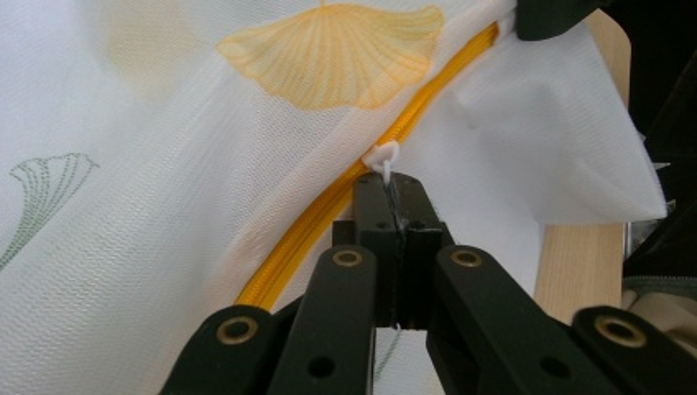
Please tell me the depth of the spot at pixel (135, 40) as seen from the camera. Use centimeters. about 12.9cm
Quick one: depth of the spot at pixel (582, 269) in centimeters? about 19.2cm
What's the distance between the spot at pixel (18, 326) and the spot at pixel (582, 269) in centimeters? about 23.4cm
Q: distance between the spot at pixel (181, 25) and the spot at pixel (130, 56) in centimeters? about 2.4cm
